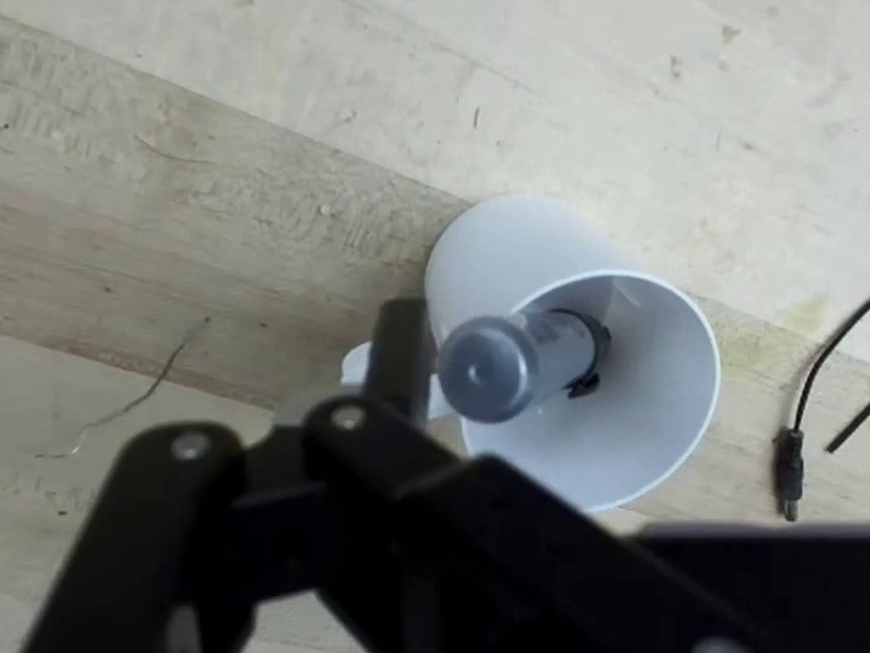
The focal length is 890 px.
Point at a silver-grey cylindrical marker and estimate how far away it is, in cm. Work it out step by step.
Location: (518, 356)
Edges: (517, 313), (526, 407)
Size in pixels = sqrt((526 - 517)^2 + (407 - 313)^2) = 94 px
True size ≈ 1.8 cm
Depth = focal length * true size / size in pixels = 890 * 1.8 / 94 = 17.0 cm
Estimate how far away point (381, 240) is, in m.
0.292
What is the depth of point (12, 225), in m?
0.262
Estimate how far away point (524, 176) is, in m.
0.298
